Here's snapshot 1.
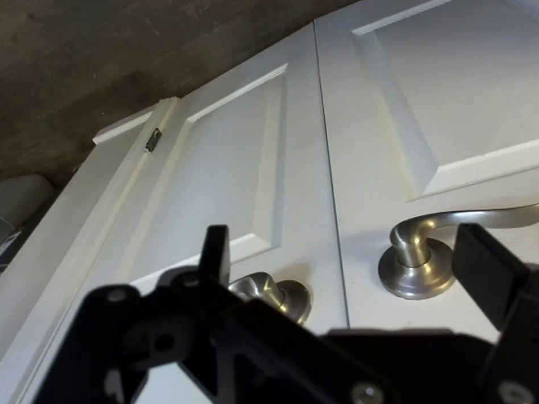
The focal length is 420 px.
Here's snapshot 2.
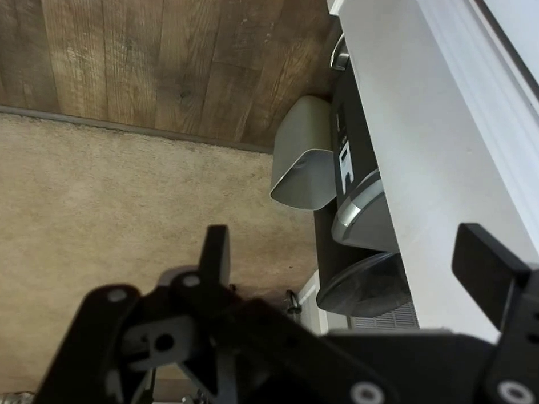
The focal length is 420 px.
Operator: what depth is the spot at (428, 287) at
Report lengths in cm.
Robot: 58 centimetres
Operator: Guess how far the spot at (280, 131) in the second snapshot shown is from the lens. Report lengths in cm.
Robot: 140 centimetres
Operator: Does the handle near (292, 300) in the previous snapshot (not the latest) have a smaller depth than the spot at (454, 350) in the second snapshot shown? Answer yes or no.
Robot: no
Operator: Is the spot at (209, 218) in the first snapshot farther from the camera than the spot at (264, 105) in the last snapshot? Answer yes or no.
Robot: no
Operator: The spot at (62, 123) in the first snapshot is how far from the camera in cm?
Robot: 137 centimetres
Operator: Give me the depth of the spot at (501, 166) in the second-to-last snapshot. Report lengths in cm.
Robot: 44 centimetres
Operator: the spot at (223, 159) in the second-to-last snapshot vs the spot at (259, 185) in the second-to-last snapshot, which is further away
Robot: the spot at (223, 159) in the second-to-last snapshot
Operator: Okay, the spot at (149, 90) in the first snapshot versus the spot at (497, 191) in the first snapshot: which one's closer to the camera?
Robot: the spot at (497, 191) in the first snapshot
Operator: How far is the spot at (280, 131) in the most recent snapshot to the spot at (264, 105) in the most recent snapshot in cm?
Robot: 10 centimetres
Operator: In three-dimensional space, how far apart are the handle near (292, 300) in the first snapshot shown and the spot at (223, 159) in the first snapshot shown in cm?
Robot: 43 centimetres
